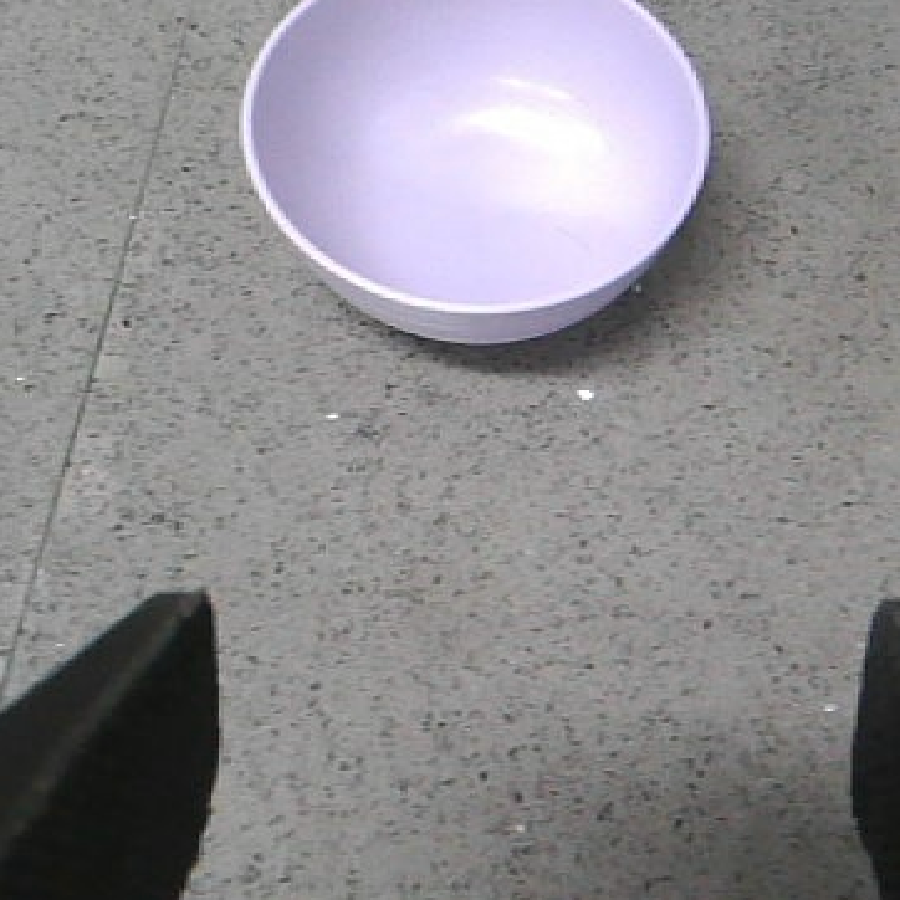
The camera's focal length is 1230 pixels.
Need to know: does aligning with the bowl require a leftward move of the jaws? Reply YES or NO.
YES
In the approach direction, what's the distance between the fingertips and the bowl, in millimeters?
roughly 303 millimetres
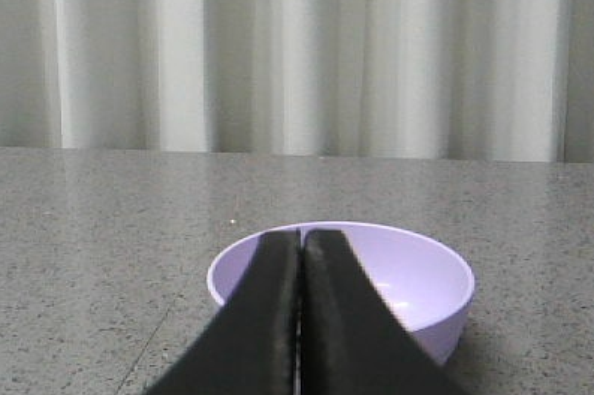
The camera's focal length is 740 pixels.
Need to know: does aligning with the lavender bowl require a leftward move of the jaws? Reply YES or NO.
NO
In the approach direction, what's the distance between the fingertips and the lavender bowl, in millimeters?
roughly 241 millimetres
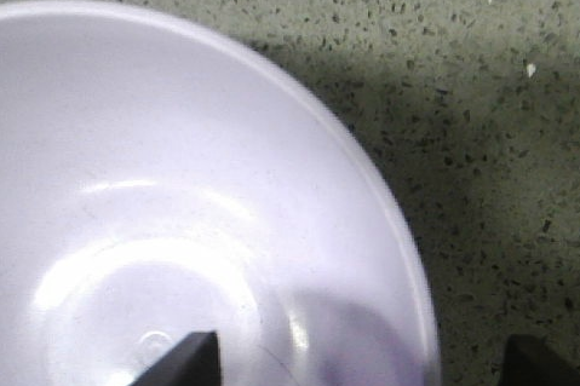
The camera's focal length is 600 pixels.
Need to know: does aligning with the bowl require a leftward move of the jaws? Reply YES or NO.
YES
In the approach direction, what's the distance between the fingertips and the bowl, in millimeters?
roughly 38 millimetres
